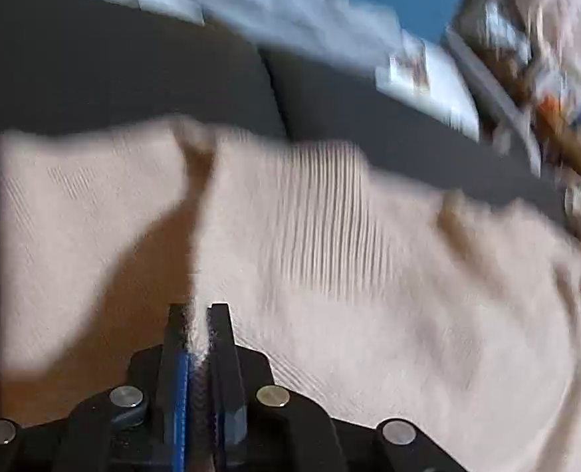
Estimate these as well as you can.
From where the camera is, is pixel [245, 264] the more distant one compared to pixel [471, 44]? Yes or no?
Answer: no
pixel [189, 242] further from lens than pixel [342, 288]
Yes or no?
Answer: no
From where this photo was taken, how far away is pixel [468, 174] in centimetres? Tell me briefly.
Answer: Looks like 42.9 centimetres.
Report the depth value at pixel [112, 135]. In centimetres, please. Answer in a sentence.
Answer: I'd estimate 21.1 centimetres.
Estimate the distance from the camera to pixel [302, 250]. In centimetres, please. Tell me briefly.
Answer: Depth: 19.7 centimetres.
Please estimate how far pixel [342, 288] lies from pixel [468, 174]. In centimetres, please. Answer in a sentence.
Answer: That's roughly 30.4 centimetres.
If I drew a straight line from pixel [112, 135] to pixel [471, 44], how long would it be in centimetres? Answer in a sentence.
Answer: It's about 145.3 centimetres.
